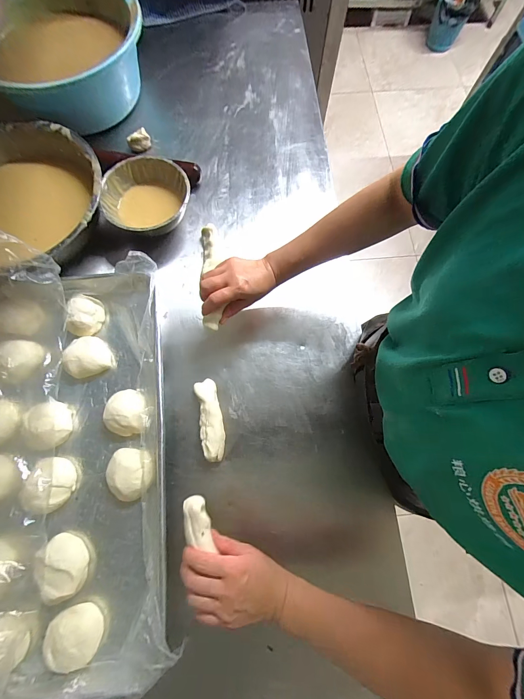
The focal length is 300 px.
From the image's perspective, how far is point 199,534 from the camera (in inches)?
14.04

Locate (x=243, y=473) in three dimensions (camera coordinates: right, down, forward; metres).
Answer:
(-0.030, 0.203, 0.488)

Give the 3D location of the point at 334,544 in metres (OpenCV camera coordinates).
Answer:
(0.140, 0.377, 0.578)

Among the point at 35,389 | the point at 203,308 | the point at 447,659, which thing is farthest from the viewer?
the point at 35,389

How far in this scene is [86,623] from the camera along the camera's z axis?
0.420 metres

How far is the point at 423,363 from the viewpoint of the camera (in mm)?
245

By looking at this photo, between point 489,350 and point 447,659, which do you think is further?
point 447,659

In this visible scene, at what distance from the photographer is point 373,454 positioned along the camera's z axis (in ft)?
1.650

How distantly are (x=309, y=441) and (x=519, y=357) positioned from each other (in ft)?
1.221

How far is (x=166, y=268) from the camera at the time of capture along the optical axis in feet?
1.955

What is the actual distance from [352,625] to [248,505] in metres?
0.217

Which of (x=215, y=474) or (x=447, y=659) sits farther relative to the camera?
(x=215, y=474)

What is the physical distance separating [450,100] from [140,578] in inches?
109.41

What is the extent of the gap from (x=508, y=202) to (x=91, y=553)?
0.647 m

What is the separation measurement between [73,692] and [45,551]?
172mm

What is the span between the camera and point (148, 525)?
1.510 feet

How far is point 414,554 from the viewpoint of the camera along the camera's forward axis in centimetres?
126.8

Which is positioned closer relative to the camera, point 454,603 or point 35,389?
point 35,389

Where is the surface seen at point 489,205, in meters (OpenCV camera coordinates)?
(0.156, -0.099, 0.205)

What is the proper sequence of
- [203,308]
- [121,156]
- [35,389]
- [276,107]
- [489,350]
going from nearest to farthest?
[489,350], [203,308], [35,389], [121,156], [276,107]

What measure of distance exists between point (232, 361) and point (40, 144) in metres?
0.590

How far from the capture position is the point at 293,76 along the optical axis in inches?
28.95

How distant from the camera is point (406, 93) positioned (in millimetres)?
1981
